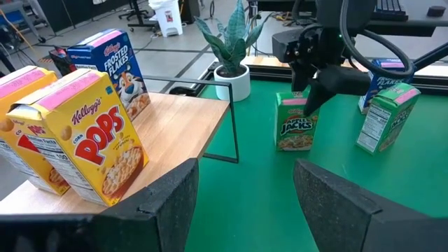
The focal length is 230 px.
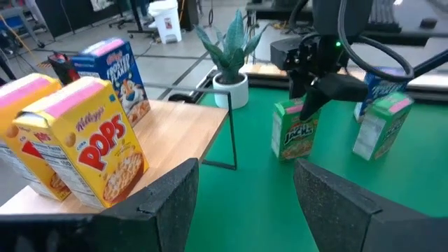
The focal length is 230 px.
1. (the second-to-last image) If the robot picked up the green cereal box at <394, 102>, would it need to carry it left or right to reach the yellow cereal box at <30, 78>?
Left
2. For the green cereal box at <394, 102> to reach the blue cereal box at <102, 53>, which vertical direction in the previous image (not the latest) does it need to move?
Up
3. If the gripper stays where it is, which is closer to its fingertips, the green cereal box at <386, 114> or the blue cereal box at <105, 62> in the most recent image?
The blue cereal box
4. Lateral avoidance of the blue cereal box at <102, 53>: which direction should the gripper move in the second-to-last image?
Right
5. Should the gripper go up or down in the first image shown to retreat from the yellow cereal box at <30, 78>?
Down
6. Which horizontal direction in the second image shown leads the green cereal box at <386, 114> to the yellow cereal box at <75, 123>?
Left
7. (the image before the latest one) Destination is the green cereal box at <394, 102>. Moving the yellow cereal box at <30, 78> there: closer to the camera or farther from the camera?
Farther
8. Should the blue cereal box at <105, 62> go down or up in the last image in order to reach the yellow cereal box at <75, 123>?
Down
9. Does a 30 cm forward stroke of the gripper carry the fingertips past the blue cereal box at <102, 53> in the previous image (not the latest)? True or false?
True
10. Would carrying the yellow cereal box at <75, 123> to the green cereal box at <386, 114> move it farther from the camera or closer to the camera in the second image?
Farther
